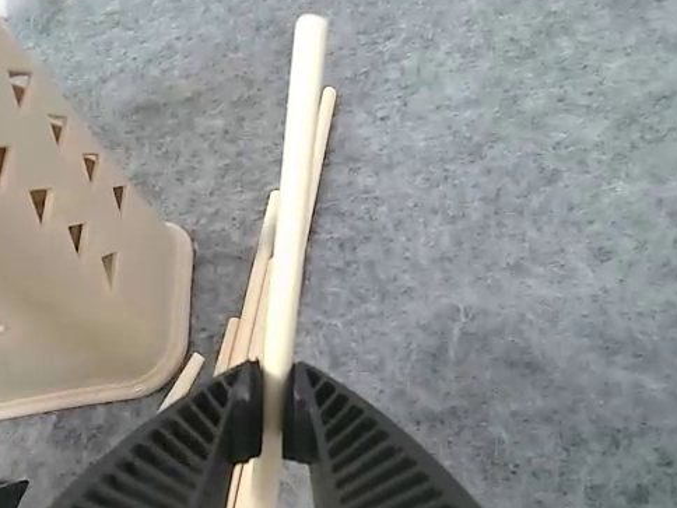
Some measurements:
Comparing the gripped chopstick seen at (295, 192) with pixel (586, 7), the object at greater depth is pixel (586, 7).
